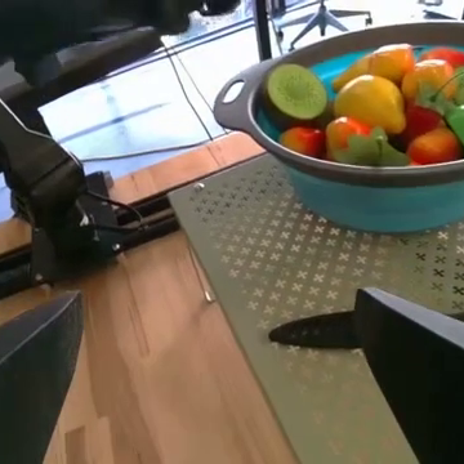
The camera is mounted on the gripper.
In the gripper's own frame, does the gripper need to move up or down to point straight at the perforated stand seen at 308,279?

down

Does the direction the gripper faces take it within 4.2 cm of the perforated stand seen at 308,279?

No

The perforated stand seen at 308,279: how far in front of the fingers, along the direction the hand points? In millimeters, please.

150

